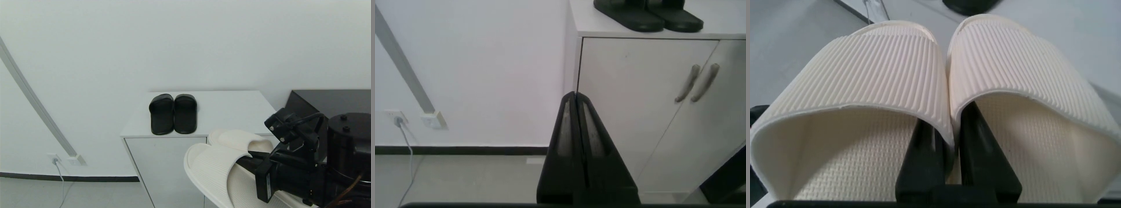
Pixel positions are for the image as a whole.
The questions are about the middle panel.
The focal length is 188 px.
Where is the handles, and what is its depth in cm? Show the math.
Location: (687, 83)
Endpoints: (679, 102), (698, 65)
Apparent size = √((698 - 679)² + (102 - 65)²) = 42 px
Actual size ≈ 8.6 cm
Distance = focal length · actual size / apparent size = 188 · 8.6 / 42 = 38.5 cm
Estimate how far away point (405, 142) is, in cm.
87.2
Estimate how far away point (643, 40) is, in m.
0.328
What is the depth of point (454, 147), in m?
0.895
